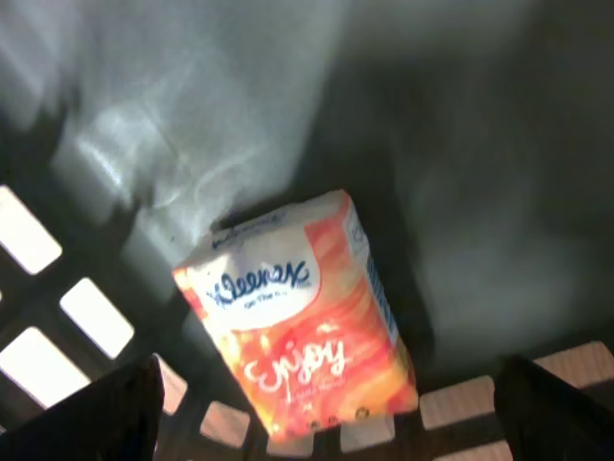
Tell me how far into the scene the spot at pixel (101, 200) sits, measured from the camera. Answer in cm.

13.8 centimetres.

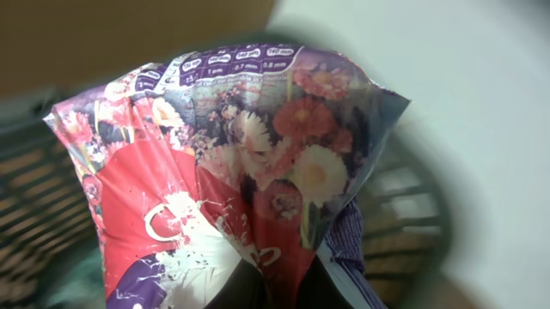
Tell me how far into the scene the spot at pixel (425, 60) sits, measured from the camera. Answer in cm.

42.3 centimetres.

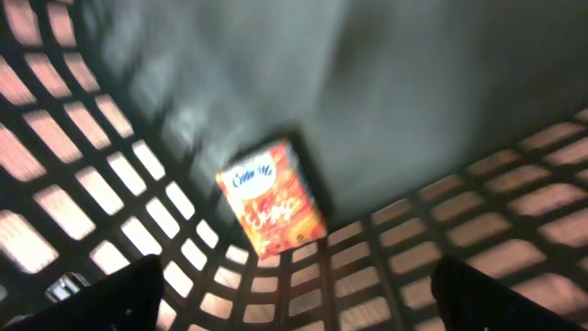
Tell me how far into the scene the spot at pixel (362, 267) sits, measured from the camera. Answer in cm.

18.1 centimetres.

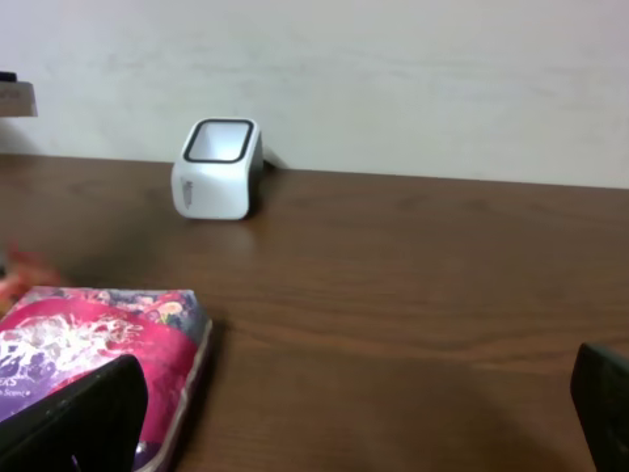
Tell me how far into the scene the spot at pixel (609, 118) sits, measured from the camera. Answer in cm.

51.5 centimetres.

